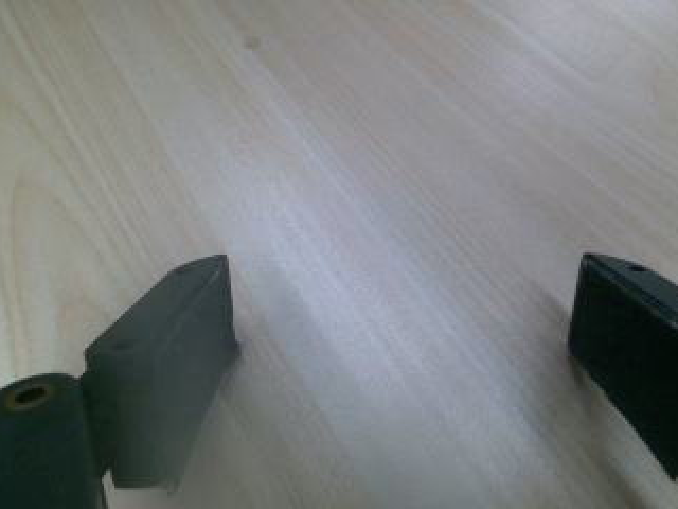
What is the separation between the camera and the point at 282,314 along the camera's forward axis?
107 millimetres

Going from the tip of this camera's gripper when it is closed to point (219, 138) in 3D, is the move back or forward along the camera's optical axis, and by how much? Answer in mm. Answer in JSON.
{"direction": "forward", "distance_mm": 24}

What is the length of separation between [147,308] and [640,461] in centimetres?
9.5

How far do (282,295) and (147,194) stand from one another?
50mm

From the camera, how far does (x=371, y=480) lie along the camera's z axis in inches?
3.49

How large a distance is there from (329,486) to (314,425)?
12 mm

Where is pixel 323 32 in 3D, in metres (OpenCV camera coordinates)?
(-0.005, -0.076, 0.158)

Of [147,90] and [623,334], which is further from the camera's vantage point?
[147,90]

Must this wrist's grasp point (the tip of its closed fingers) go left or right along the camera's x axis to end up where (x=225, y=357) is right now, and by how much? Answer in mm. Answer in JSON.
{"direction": "left", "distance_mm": 38}

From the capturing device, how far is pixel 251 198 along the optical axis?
12.4 centimetres

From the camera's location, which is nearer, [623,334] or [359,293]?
[623,334]

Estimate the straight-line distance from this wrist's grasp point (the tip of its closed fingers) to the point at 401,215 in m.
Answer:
0.018

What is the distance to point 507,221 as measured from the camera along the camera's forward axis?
0.116m

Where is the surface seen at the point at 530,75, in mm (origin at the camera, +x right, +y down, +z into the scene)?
(61, -57, 143)

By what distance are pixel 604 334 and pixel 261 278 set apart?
0.074 metres

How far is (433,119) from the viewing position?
13.5 cm

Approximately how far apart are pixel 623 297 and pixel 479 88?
0.300 ft

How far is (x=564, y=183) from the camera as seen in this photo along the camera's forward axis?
4.77 inches

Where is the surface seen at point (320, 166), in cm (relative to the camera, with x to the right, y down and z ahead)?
(-0.5, -2.4, 12.8)

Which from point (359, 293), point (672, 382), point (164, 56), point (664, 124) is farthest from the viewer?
point (164, 56)

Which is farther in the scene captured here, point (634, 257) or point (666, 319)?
point (634, 257)

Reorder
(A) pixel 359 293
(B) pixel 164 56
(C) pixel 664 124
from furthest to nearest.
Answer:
(B) pixel 164 56 > (C) pixel 664 124 > (A) pixel 359 293

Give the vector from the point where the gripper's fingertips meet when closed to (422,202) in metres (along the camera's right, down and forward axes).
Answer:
(0.008, -0.020, 0.008)

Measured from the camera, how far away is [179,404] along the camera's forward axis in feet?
0.215

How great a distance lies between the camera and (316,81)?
0.479 feet

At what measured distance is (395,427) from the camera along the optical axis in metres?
0.093

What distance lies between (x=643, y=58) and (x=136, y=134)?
0.161 meters
